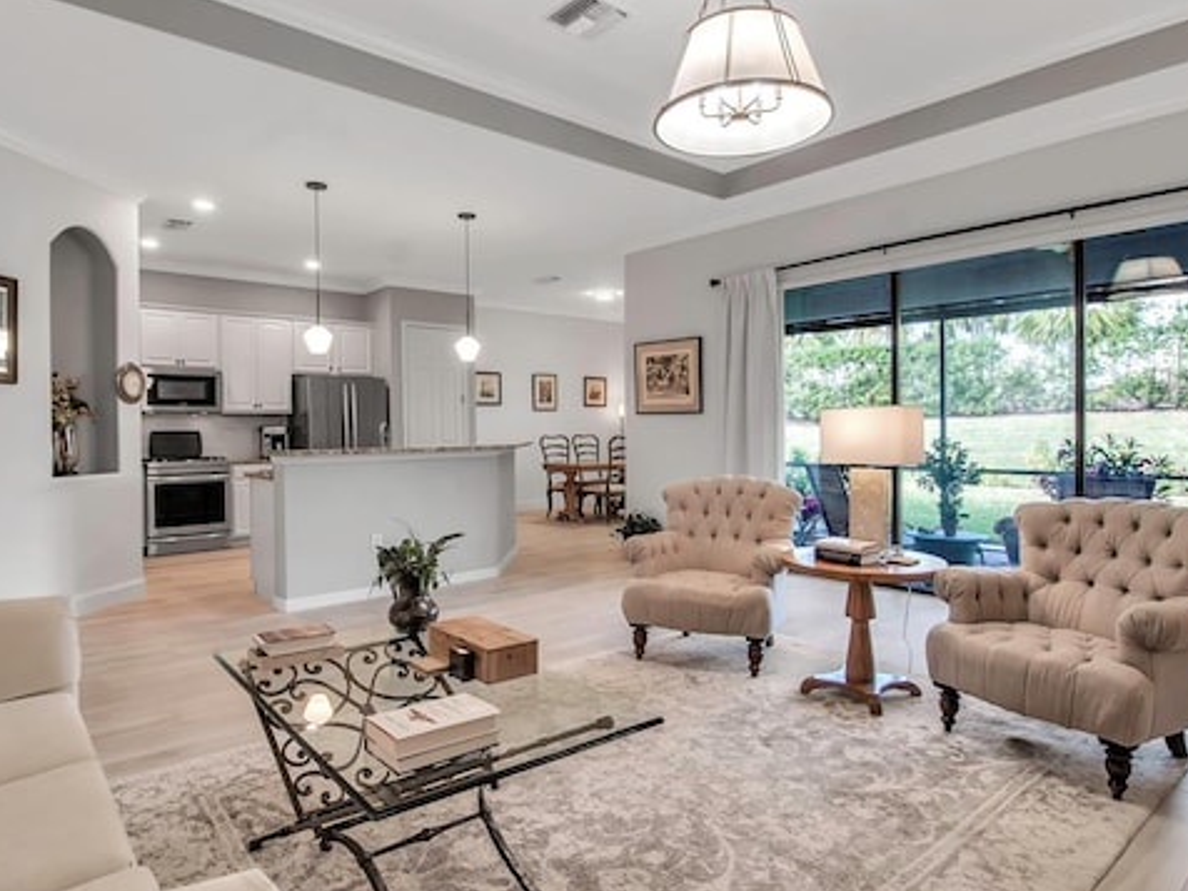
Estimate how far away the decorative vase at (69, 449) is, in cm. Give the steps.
Endpoints: (68, 423), (69, 475)
True size: about 34.8 cm
Size in pixels = sqrt((69 - 68)^2 + (475 - 423)^2) = 52 px
Focal length: about 760 px
Distance = focal length * true size / size in pixels = 760 * 34.8 / 52 = 508.6 cm
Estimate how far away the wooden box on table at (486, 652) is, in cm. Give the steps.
Endpoints: (428, 630), (539, 670)
True size: about 35.4 cm
Size in pixels = sqrt((539 - 428)^2 + (670 - 630)^2) = 118 px
Distance = focal length * true size / size in pixels = 760 * 35.4 / 118 = 228.0 cm
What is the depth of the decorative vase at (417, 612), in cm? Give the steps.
Endpoints: (389, 606), (438, 618)
True size: about 16.9 cm
Size in pixels = sqrt((438 - 389)^2 + (618 - 606)^2) = 50 px
Distance = focal length * true size / size in pixels = 760 * 16.9 / 50 = 256.9 cm
